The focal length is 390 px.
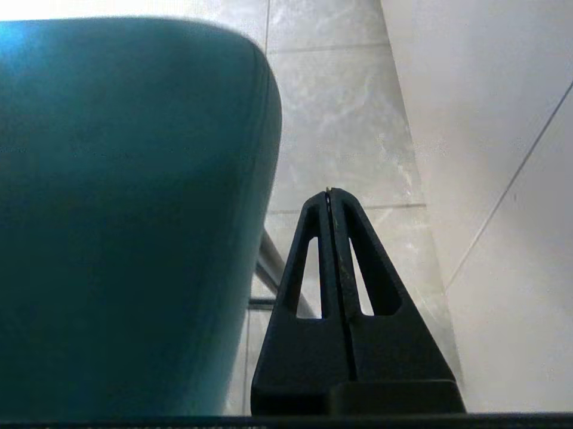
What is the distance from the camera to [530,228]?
36.0 cm

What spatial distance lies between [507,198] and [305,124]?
71.4 cm

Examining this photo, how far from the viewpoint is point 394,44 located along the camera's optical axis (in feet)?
3.526

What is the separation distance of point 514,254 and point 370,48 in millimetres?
994

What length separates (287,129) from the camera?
105.3 cm

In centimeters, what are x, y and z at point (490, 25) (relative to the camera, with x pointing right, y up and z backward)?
(23.4, 21.6, -42.7)

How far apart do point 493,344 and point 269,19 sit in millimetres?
1289

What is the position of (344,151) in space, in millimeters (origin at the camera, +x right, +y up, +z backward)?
(150, 163, -986)

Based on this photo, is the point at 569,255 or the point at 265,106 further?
the point at 569,255

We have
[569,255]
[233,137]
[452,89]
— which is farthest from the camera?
[452,89]

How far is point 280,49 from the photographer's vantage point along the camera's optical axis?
1.265 metres

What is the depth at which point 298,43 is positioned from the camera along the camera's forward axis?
1274 mm

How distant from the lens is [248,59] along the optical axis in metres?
0.236

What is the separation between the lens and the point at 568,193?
298 millimetres

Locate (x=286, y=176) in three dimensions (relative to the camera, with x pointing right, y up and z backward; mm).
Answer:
(0, 95, -963)

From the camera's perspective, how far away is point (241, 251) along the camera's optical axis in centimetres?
18.3

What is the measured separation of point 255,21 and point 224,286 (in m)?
1.407

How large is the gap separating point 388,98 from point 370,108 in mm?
66

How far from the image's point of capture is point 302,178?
956mm

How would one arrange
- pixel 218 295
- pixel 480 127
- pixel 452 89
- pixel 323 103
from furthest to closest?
pixel 323 103
pixel 452 89
pixel 480 127
pixel 218 295

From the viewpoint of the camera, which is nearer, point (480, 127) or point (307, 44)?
point (480, 127)

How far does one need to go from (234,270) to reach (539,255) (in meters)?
0.309

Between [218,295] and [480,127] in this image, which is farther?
[480,127]
